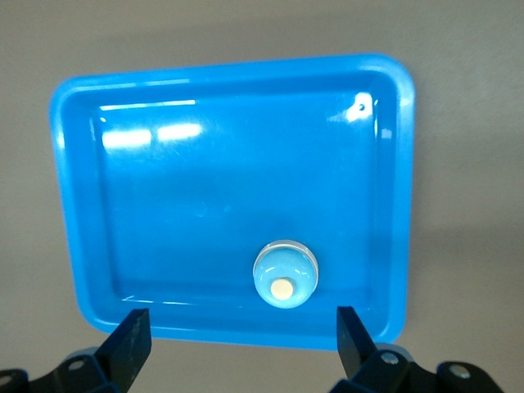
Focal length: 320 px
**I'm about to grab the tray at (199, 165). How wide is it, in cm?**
Roughly 32.8 centimetres

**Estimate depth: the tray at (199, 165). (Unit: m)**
Roughly 0.319 metres

